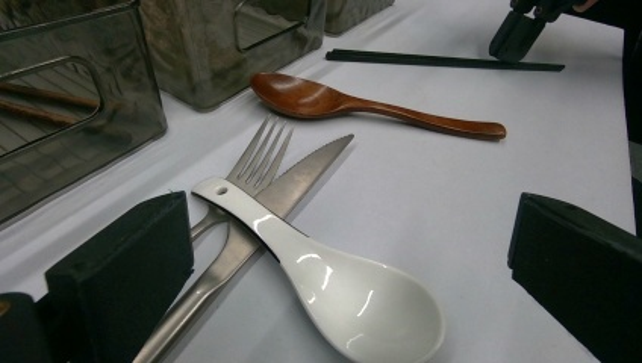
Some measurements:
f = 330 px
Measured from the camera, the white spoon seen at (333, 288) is 13.6 centimetres away.
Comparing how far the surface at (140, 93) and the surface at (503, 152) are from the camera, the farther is the surface at (503, 152).
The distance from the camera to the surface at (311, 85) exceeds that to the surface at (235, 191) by 6.8 centimetres.
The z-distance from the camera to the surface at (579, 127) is 26.0 centimetres.
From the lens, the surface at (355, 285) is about 13.8 centimetres away.
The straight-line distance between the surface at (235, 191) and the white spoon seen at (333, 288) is 6.8 centimetres.
